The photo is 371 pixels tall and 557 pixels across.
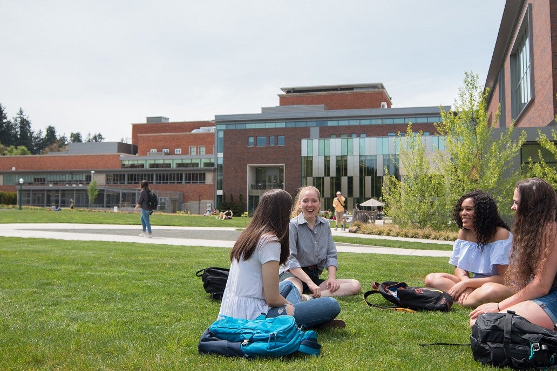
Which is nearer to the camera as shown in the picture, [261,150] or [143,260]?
[143,260]

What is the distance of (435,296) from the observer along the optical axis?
565 cm

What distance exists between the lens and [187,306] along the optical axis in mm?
5896

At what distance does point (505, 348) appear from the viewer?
3.48 m

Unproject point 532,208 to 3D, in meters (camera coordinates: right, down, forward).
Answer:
(2.08, 0.19, 4.23)

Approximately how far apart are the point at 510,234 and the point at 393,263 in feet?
15.5

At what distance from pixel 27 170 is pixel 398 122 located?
177 ft

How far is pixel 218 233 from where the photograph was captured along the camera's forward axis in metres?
21.8

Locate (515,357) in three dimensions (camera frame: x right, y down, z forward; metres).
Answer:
(1.56, 1.13, 3.42)

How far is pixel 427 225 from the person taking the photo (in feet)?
68.8

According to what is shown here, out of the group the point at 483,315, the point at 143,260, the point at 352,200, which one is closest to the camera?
the point at 483,315

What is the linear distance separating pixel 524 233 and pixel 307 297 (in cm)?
237

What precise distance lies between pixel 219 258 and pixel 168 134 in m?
66.4

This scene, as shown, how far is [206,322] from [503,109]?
124 ft

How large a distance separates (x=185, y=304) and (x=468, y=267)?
10.6 ft

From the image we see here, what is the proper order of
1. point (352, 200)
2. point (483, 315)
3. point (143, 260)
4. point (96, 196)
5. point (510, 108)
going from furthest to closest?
point (96, 196) → point (352, 200) → point (510, 108) → point (143, 260) → point (483, 315)

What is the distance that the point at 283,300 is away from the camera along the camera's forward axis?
14.0 ft

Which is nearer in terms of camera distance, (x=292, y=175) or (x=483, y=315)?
(x=483, y=315)

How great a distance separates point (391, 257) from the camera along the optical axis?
468 inches

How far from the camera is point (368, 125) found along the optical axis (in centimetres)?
5689

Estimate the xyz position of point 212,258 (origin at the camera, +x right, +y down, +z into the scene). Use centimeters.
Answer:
(-134, 149, 1104)

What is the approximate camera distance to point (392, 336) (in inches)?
177

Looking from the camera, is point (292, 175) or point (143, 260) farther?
point (292, 175)
